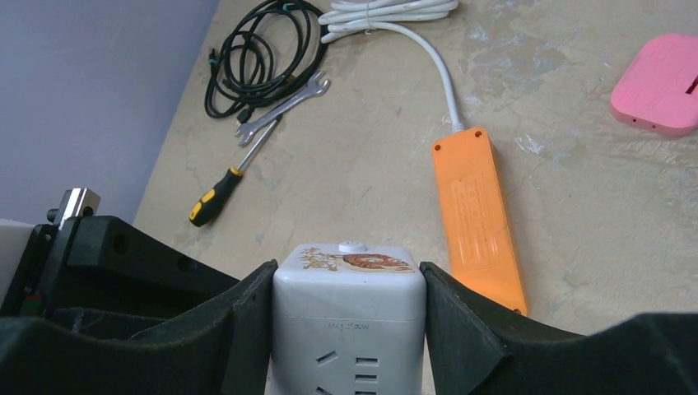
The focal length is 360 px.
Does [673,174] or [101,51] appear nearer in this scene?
[673,174]

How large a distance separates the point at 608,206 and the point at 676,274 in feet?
0.19

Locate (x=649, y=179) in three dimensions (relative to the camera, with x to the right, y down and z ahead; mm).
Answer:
(211, -16, 253)

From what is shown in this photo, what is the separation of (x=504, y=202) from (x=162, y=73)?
2.104ft

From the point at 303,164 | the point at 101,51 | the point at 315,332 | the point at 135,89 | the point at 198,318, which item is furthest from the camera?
the point at 135,89

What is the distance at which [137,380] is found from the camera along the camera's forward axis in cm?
5.1

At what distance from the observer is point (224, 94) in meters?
0.54

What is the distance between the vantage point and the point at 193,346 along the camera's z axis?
64mm

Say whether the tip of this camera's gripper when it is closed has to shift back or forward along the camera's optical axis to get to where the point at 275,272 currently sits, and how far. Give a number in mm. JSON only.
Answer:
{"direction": "back", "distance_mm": 26}

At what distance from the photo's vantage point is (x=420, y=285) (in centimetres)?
11.6

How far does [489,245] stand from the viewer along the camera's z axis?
27.3cm

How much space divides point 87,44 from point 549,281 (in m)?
0.71

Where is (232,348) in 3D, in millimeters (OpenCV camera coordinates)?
(-29, 34, 83)

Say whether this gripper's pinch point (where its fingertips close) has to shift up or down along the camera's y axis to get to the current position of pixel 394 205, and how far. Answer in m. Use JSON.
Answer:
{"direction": "up", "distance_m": 0.023}

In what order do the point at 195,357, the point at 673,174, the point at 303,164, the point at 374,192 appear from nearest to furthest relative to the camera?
the point at 195,357 < the point at 673,174 < the point at 374,192 < the point at 303,164

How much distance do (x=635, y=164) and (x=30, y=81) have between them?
29.49 inches

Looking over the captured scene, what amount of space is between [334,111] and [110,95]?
425mm

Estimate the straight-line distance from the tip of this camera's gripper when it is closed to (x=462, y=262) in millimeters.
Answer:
160

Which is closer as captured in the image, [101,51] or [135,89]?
[101,51]

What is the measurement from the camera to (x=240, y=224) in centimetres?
48.3

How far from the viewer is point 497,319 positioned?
0.08m

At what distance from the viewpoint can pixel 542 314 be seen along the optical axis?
27.0cm

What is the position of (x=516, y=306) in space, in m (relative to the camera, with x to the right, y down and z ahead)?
(0.115, 0.074, 0.254)

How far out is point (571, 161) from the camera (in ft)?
0.93

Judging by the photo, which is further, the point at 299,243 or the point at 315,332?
the point at 299,243

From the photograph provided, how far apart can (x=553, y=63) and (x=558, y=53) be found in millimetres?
10

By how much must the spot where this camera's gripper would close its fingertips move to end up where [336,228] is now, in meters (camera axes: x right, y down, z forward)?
(-0.019, 0.002, 0.247)
